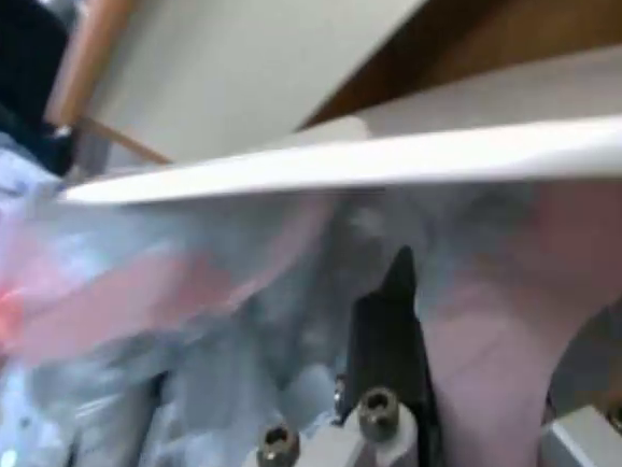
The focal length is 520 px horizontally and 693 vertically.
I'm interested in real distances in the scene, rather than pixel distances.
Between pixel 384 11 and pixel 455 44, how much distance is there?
1.011 feet

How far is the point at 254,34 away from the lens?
0.394 m

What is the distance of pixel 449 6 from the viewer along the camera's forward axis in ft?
2.215

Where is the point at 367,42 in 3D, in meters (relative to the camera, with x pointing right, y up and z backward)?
(0.044, 0.108, -0.394)

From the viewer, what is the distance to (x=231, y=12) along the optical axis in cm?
38.0

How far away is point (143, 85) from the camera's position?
17.18 inches

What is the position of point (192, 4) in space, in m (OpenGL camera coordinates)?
(-0.080, 0.119, -0.377)

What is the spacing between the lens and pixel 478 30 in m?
0.615

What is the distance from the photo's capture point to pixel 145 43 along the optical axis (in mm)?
404

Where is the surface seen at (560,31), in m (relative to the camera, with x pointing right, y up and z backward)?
(0.257, 0.156, -0.509)

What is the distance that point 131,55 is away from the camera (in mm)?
413

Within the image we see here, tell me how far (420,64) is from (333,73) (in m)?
0.319

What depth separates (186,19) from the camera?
0.387m

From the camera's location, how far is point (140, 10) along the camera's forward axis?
382mm
